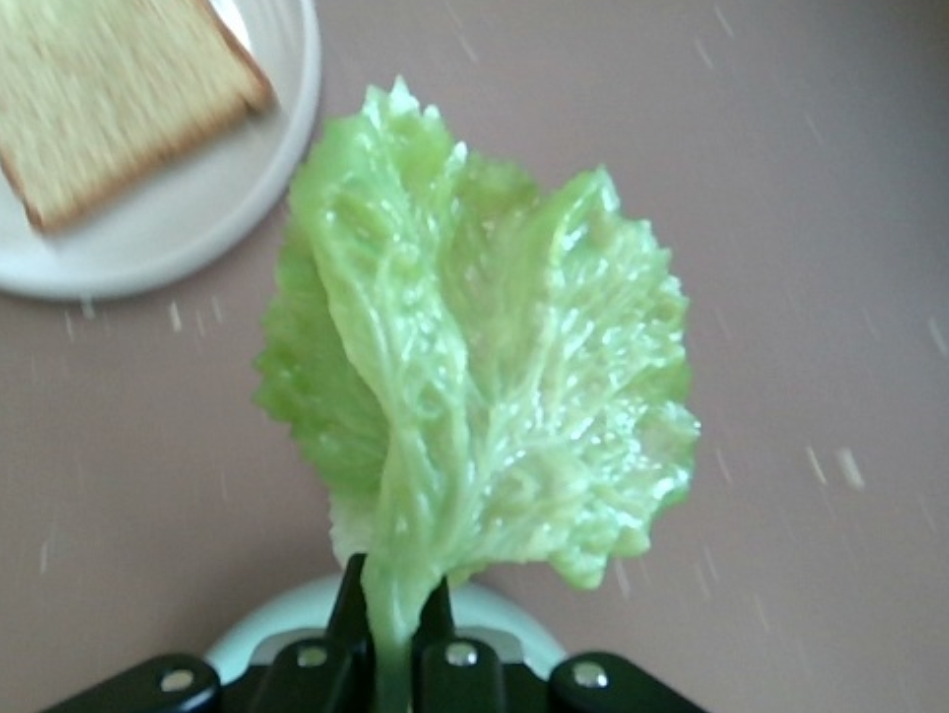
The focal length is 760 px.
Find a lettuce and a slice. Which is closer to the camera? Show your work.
Lettuce: pixel (473, 365), depth ~ 13.8 cm
Slice: pixel (69, 30), depth ~ 31.1 cm
Depths: 13.8 < 31.1
Closer to the camera: lettuce
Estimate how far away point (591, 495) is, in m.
0.142
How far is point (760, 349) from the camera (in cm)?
36.3
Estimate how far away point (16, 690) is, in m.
0.332
